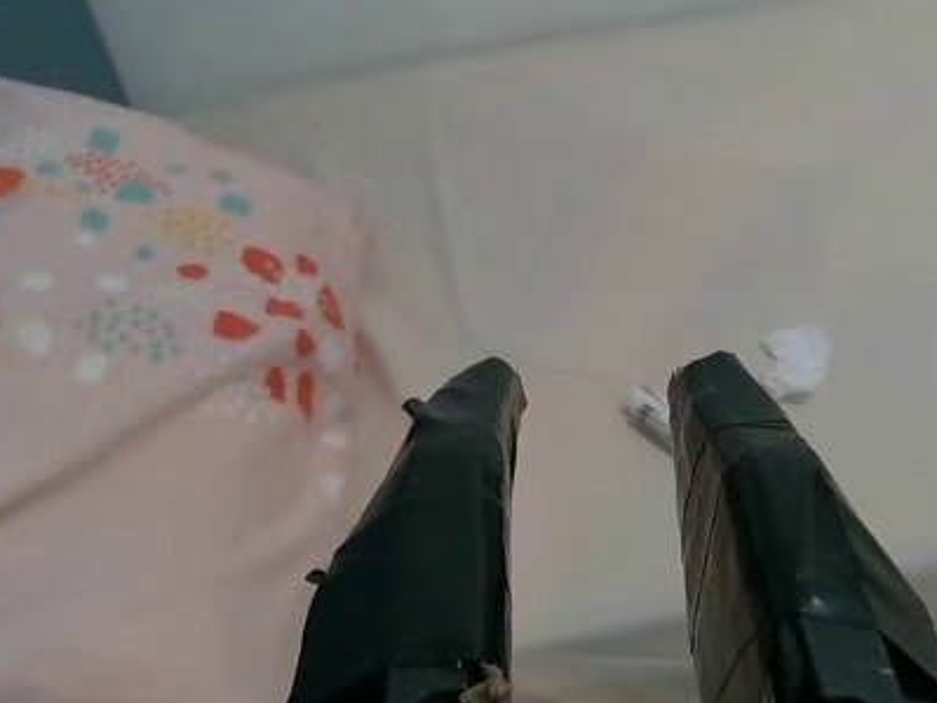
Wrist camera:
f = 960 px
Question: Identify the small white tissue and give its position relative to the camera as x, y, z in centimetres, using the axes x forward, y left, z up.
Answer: (63.7, -20.5, -4.7)

